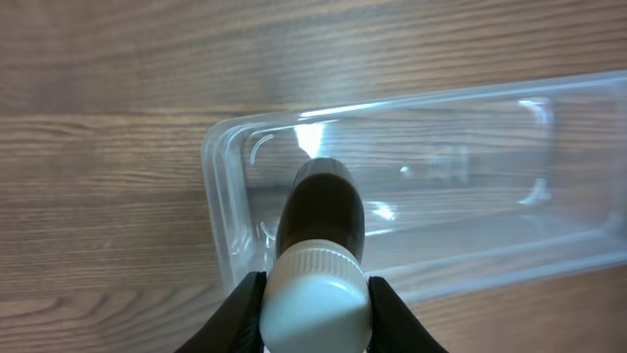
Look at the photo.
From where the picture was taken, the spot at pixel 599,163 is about 32.4 cm away.
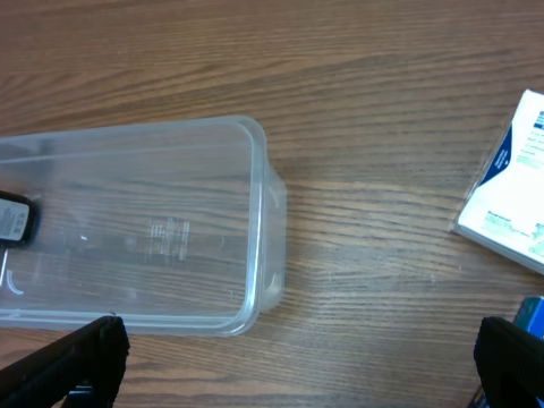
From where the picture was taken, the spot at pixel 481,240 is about 24.5 cm away.
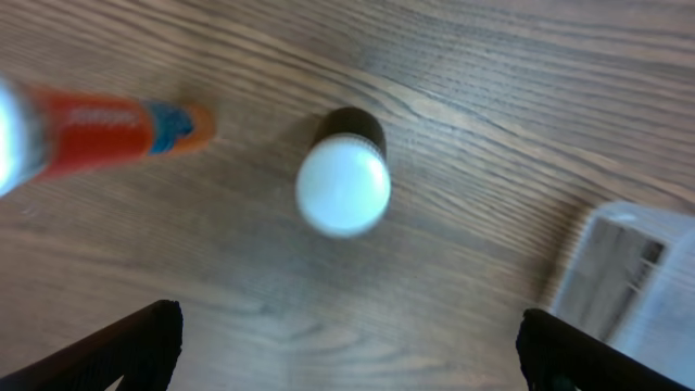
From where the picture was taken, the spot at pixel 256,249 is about 22.8 cm away.
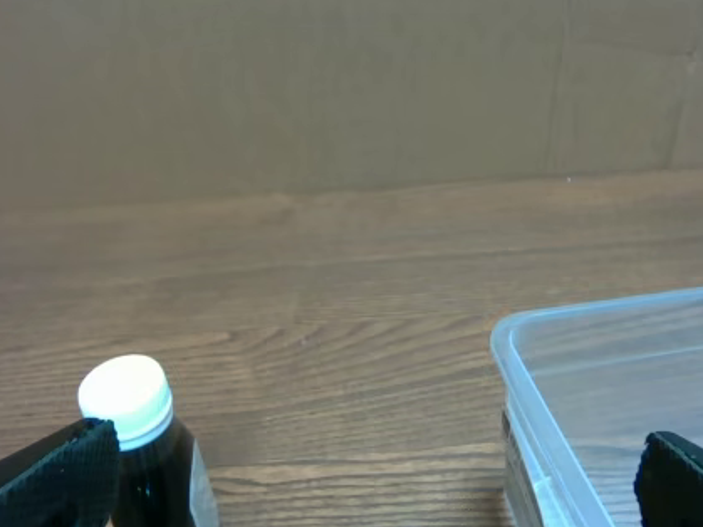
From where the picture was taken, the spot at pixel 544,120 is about 58.8 cm away.
